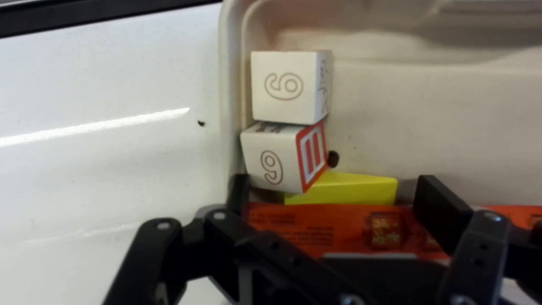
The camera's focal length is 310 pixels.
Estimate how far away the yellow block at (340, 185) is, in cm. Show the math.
Actual size ≈ 1.6 cm
Edges: (340, 172), (340, 203)
Apparent size = 203 - 172 = 31 px
Distance = focal length * actual size / apparent size = 310 * 1.6 / 31 = 16.0 cm
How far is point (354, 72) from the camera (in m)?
0.151
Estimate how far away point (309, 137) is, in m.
0.143
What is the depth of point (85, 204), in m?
0.180
